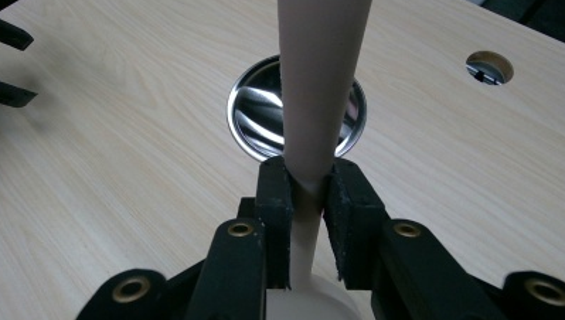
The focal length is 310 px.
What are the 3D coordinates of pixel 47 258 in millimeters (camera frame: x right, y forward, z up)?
(-212, 271, -89)

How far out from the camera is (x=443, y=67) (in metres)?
0.346

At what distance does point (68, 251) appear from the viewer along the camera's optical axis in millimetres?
273

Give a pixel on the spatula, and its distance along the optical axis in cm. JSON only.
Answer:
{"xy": [320, 78], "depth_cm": 6.3}

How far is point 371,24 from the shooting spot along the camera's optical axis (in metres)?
0.379

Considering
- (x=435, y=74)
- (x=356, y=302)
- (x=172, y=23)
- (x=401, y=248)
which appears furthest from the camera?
(x=172, y=23)

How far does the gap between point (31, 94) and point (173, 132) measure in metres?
0.145

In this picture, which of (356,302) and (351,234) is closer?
(351,234)

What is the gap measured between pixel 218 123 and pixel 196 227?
11.1cm

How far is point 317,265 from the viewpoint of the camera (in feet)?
0.851

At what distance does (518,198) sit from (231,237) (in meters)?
0.310

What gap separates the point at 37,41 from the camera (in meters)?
0.389

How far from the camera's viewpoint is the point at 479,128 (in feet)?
1.023

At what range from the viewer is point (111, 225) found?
28.2 centimetres

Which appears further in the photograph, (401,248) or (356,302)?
(356,302)

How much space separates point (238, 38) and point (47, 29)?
10.13 inches

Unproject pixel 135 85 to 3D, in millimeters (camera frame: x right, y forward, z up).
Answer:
(-170, 352, 86)

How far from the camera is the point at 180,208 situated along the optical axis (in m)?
0.286
